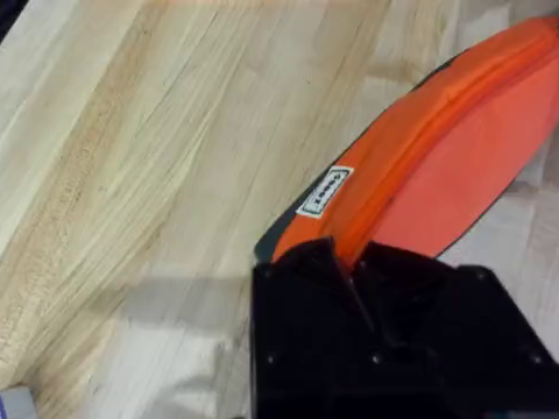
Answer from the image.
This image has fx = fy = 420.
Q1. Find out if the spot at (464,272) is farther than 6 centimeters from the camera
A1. yes

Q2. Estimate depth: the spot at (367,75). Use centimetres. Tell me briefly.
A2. From the lens, the spot at (367,75) is about 32.2 centimeters away.

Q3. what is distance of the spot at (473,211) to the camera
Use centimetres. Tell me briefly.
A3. The spot at (473,211) lies at roughly 24.9 centimeters from the camera.

